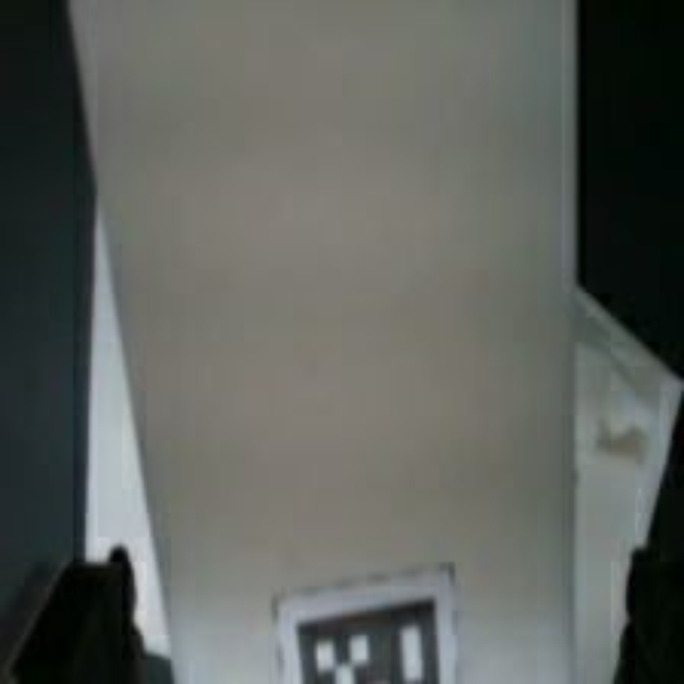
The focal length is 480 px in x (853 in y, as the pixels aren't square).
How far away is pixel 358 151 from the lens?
5.2cm

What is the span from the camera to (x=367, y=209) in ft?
0.174

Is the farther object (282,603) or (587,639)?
(587,639)

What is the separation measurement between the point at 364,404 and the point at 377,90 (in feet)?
0.070

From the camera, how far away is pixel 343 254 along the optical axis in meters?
0.054

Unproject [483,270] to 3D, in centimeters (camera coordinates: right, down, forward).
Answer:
(1.5, -0.4, 5.4)

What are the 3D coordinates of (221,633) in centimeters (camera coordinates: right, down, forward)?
(-1.8, 2.4, 7.0)

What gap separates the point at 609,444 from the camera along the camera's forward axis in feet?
0.337

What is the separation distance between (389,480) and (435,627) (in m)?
0.014

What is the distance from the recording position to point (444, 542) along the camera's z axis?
6.7cm

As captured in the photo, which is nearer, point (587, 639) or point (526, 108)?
point (526, 108)

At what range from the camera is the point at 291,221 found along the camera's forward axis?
2.10 inches

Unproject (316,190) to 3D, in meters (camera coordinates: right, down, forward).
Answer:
(-0.003, -0.009, 0.053)

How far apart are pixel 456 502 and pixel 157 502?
0.128 feet

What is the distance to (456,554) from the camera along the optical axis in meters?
0.067

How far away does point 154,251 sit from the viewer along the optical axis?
54 millimetres

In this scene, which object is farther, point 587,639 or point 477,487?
point 587,639

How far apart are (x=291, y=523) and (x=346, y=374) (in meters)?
0.017

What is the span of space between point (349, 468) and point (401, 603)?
0.045 feet

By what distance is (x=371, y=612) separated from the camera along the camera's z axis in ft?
0.226
